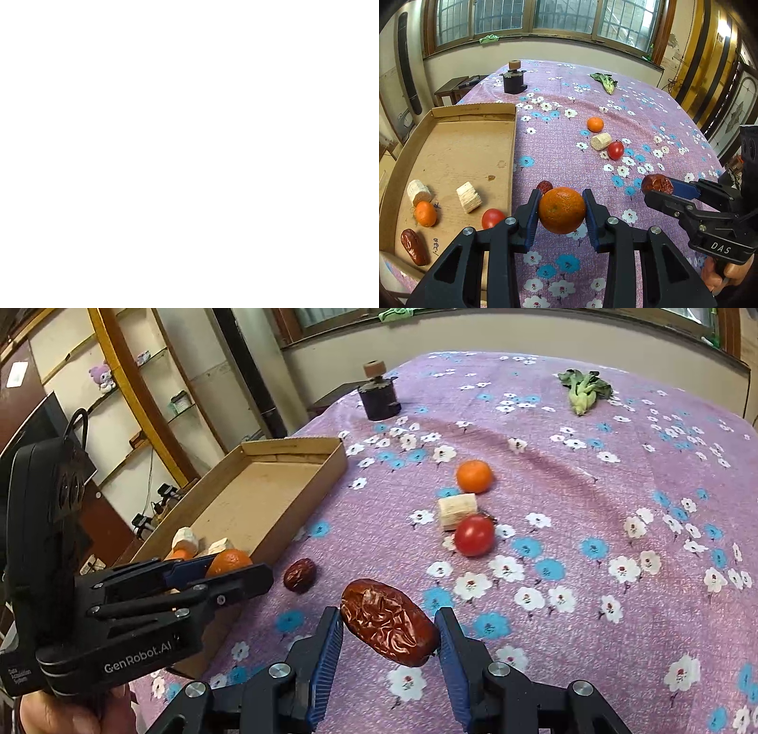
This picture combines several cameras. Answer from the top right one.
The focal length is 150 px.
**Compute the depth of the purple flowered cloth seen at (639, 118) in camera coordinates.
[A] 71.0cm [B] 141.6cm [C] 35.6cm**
[C] 35.6cm

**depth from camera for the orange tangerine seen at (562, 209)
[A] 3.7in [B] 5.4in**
[A] 3.7in

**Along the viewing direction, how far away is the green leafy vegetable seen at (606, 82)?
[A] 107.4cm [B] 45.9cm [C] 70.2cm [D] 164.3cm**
[B] 45.9cm

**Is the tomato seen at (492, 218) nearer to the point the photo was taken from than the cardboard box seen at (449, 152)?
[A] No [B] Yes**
[B] Yes

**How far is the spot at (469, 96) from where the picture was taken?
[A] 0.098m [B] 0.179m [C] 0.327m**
[C] 0.327m

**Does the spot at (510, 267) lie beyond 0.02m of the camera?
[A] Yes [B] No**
[A] Yes

